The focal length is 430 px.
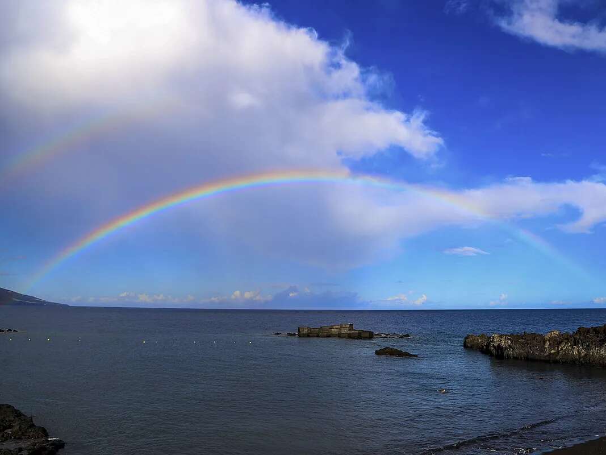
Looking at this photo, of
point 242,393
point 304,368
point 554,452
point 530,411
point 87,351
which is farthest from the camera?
point 87,351

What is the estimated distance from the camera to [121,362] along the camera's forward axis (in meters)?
56.0

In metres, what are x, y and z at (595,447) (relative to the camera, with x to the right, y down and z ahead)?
(14.81, 11.12, 21.45)

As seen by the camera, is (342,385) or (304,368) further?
(304,368)

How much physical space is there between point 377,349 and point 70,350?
4986 cm

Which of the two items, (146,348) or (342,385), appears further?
(146,348)

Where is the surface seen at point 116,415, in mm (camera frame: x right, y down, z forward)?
(-12772, 12870, 29784)

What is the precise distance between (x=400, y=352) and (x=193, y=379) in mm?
32995

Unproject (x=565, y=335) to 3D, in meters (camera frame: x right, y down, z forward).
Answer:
(35.46, 14.58, 57.36)

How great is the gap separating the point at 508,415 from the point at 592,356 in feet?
101

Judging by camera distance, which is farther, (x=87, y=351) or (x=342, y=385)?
(x=87, y=351)

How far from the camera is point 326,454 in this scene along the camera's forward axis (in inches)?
866

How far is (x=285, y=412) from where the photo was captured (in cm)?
3062

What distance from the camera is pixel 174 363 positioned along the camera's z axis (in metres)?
55.8

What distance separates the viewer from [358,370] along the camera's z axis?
1970 inches

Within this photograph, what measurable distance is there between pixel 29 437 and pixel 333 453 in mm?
16431

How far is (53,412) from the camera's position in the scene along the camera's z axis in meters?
30.1

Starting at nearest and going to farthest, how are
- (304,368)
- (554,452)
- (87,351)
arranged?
(554,452) → (304,368) → (87,351)

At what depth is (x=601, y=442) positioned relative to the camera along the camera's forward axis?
22.3 m

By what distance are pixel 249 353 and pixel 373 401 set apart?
35.8 metres

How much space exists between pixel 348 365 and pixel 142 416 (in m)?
29.9

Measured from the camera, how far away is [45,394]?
117ft

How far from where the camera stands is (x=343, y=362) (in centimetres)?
5737
